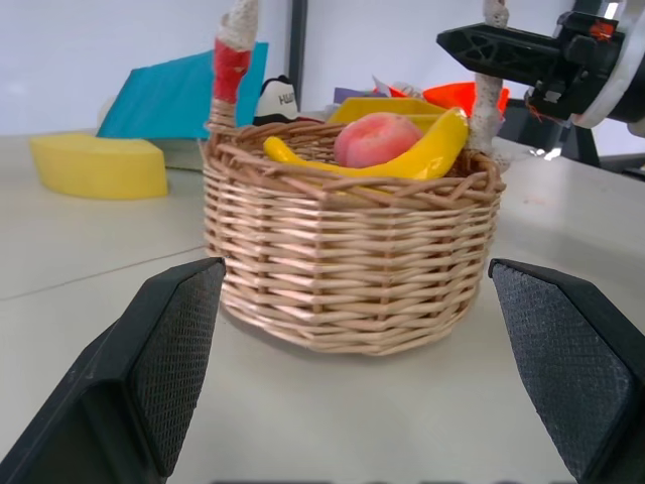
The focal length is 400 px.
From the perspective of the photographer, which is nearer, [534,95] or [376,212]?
[376,212]

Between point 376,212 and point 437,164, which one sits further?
point 437,164

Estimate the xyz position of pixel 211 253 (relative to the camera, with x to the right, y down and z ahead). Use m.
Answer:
(-0.070, 0.006, 0.249)

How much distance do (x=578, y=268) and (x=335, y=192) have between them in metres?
0.298

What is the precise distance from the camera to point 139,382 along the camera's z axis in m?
0.060

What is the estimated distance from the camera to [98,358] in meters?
0.060

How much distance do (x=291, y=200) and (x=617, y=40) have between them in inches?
8.47

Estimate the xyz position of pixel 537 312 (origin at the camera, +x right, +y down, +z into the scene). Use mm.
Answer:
(45, 14, 82)

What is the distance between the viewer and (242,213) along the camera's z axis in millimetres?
215

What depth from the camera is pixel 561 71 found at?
0.245 m

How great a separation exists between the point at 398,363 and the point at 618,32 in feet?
0.771

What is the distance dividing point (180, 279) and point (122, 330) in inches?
0.61

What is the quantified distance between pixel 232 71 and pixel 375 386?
0.193 m

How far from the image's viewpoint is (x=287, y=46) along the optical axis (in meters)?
0.981

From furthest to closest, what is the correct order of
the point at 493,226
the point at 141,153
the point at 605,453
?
the point at 141,153
the point at 493,226
the point at 605,453

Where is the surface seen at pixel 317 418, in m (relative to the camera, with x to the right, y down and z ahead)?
(-0.002, 0.087, 0.196)

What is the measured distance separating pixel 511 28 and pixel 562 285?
240mm

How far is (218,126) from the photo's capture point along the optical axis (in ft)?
0.761

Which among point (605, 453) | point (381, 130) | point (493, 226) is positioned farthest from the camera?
point (381, 130)

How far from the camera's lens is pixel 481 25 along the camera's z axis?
0.250 meters

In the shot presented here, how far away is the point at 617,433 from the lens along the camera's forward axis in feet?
0.199

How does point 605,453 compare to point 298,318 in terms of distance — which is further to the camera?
point 298,318

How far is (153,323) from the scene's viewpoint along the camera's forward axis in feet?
0.216
